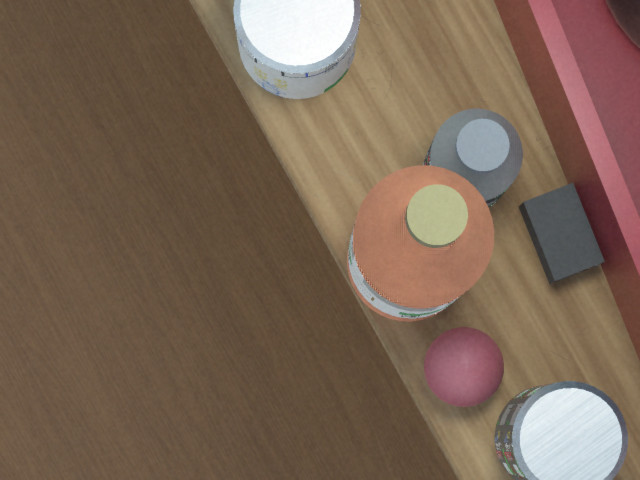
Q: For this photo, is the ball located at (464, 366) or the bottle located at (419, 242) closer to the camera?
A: The bottle
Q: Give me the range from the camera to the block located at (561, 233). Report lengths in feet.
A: About 4.5 ft
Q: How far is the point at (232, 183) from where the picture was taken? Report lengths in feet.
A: About 7.1 ft
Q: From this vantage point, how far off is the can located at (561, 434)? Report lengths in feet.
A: About 4.1 ft
